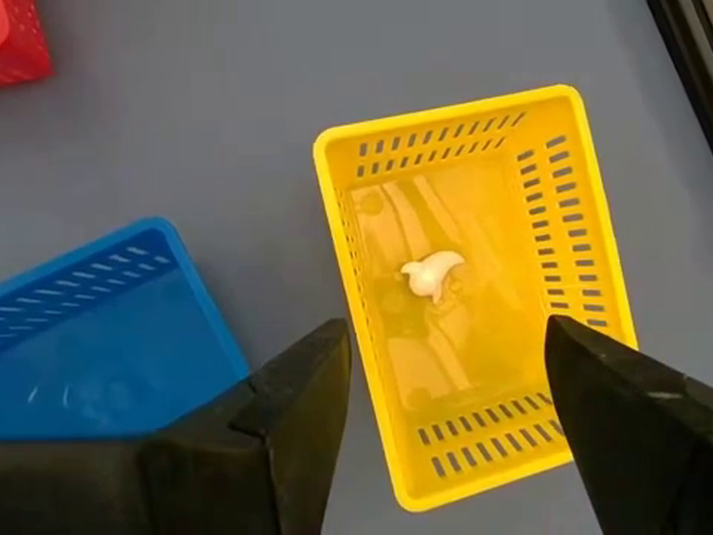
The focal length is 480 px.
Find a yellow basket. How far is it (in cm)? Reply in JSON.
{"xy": [468, 179], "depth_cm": 24.9}
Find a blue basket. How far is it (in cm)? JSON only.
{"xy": [88, 349], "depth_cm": 21.8}
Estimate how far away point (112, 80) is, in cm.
22.3
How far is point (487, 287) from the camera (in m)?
0.25
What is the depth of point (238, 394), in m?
0.07
